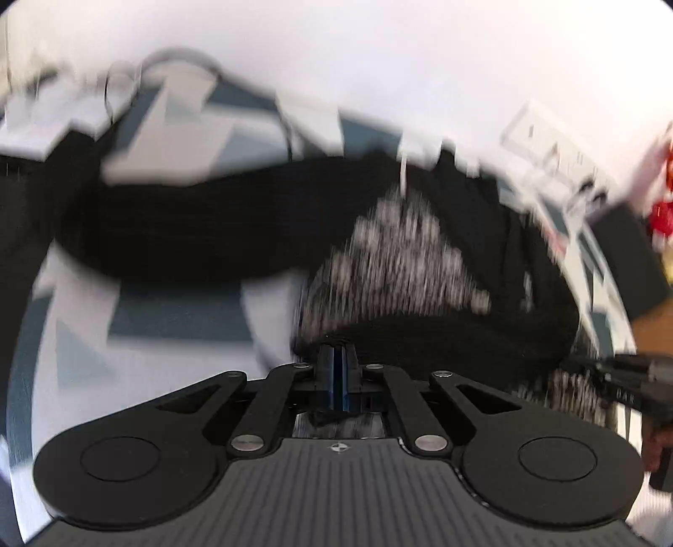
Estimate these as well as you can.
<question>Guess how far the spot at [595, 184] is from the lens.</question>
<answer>50.1 cm</answer>
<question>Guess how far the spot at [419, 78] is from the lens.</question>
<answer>37.1 cm</answer>
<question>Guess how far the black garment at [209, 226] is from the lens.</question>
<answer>20.1 cm</answer>
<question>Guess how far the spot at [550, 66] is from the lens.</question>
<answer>31.1 cm</answer>
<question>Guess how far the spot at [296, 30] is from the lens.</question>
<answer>31.2 cm</answer>
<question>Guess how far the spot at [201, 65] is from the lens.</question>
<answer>28.0 cm</answer>
